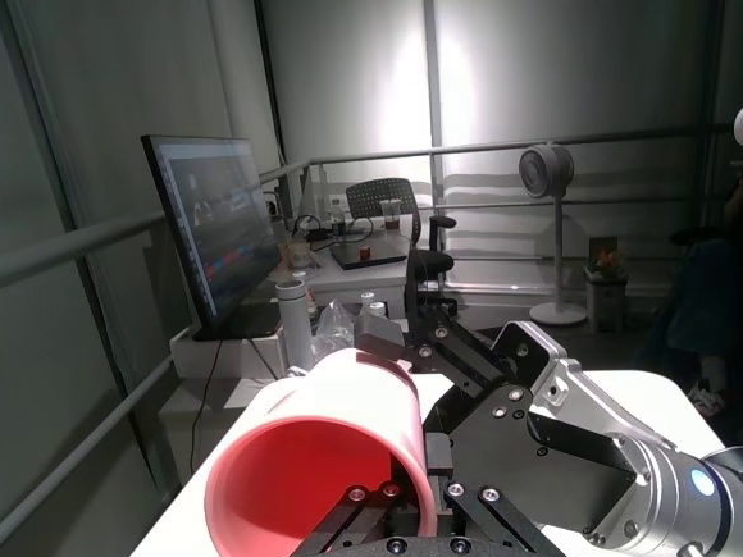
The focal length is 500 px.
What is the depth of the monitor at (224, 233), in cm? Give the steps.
True size: about 36.0 cm
Edge pixels: (194, 139), (244, 296)
Size in pixels = sqrt((244 - 194)^2 + (296 - 139)^2) = 165 px
Distance = focal length * true size / size in pixels = 500 * 36.0 / 165 = 109.1 cm
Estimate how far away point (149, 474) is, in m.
1.450
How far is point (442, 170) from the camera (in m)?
3.265
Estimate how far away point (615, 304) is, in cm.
271.6
